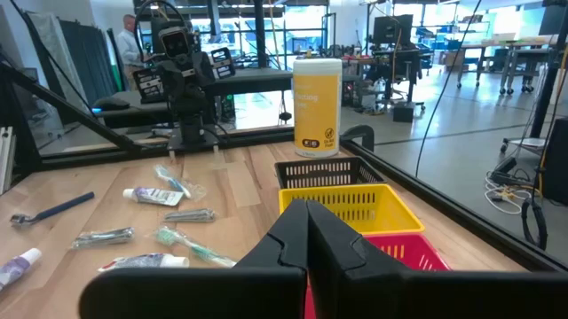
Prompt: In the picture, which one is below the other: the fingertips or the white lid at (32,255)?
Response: the white lid at (32,255)

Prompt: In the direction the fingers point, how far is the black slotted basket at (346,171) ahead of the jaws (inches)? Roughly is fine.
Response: 15in

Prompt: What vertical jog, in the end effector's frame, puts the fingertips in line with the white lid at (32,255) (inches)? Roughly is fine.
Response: 7in down

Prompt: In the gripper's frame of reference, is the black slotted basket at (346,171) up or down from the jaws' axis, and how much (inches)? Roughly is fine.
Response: 6in down

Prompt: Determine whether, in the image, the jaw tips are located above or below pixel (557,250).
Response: above

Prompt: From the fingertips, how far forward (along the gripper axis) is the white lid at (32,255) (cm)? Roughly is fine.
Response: 19cm

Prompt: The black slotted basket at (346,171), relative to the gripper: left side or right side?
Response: right

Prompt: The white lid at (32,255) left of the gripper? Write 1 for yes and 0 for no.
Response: 1

